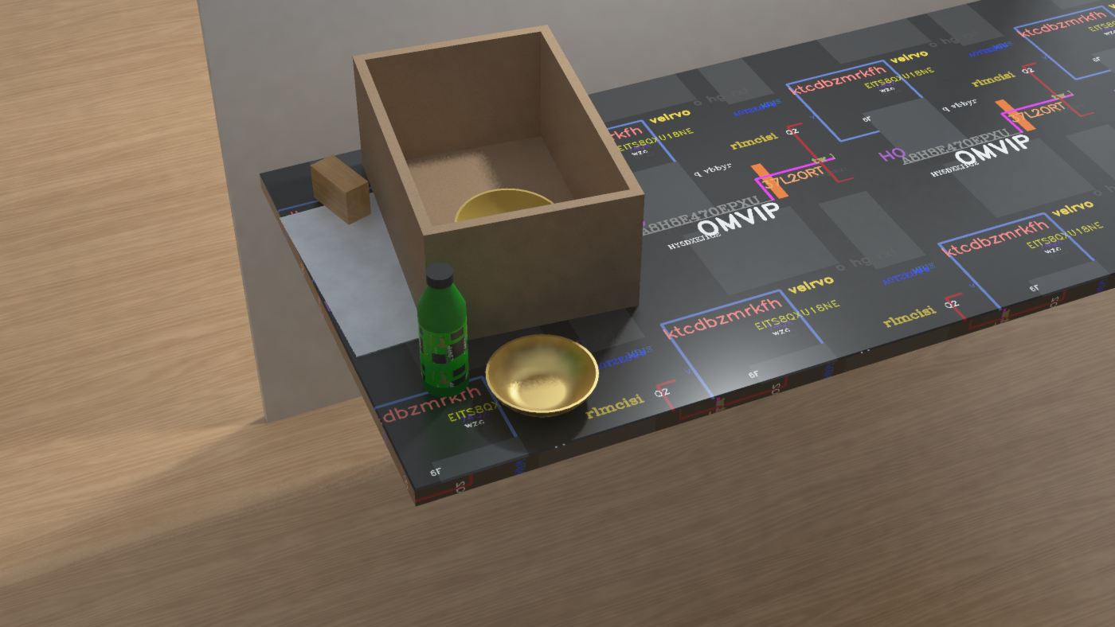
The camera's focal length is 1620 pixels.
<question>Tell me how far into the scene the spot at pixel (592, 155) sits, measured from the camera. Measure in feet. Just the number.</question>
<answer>6.5</answer>
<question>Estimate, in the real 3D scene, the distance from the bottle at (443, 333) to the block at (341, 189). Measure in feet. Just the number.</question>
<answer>1.2</answer>
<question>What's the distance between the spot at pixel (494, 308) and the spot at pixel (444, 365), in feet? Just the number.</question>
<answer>0.4</answer>
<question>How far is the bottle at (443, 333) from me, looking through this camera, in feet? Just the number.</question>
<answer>5.9</answer>
